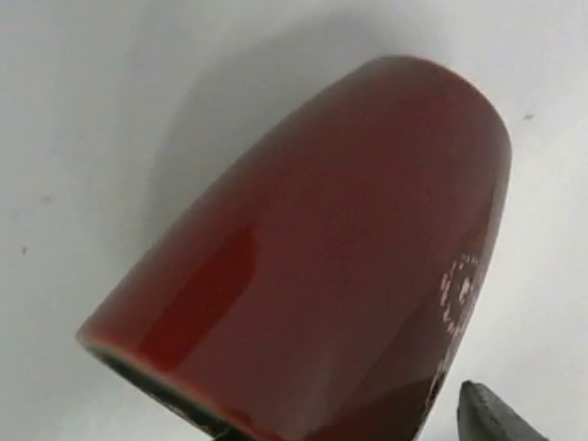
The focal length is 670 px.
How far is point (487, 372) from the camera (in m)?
0.219
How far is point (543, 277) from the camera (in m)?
0.218
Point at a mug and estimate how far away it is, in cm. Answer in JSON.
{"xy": [327, 267], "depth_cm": 11.4}
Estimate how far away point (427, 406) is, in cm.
13.2
